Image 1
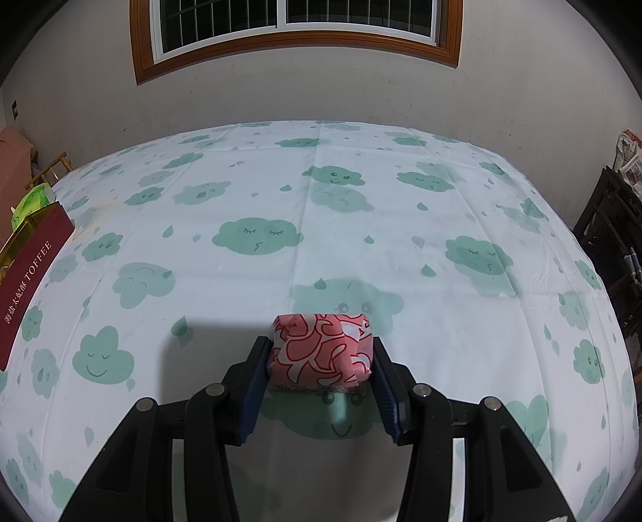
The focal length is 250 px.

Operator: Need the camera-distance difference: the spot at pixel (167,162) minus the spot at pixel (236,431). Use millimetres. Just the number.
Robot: 247
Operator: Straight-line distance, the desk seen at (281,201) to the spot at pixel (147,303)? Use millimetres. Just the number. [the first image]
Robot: 143
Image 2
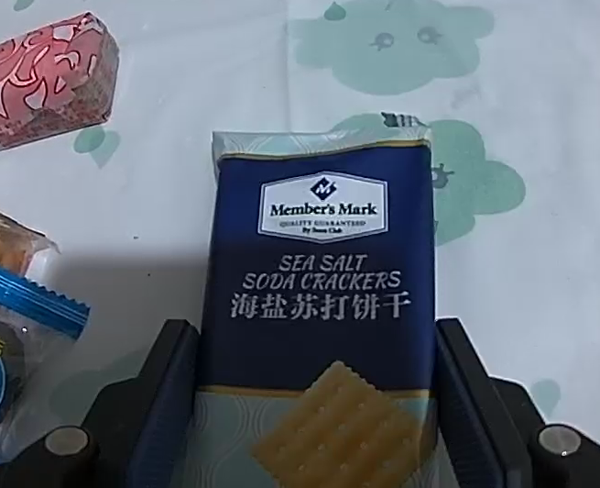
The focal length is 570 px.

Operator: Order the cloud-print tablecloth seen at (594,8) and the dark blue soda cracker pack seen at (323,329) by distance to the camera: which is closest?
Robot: dark blue soda cracker pack
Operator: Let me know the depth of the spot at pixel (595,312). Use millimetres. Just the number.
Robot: 124
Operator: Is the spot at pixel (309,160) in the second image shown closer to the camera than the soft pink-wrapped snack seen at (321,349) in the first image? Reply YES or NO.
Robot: NO
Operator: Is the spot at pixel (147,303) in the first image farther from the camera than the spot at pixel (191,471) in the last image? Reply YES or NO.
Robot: YES
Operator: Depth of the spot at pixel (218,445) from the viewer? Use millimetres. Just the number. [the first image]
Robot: 51
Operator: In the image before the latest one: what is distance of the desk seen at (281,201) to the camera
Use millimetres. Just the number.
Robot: 216
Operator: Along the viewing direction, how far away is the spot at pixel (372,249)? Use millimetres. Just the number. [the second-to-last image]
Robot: 175
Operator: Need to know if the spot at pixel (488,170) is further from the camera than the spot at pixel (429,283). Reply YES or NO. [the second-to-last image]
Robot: YES
